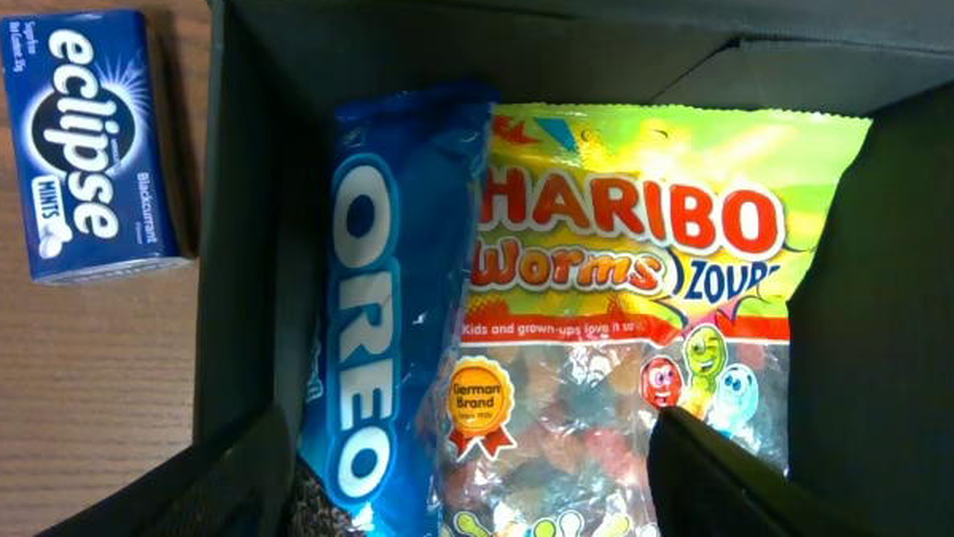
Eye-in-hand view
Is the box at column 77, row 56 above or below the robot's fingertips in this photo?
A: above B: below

A: above

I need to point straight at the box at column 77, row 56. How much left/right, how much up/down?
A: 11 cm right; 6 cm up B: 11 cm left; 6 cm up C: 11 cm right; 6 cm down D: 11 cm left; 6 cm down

B: 11 cm left; 6 cm up

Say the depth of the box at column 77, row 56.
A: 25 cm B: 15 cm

B: 15 cm

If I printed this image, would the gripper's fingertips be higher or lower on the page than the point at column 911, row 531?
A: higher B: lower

A: higher

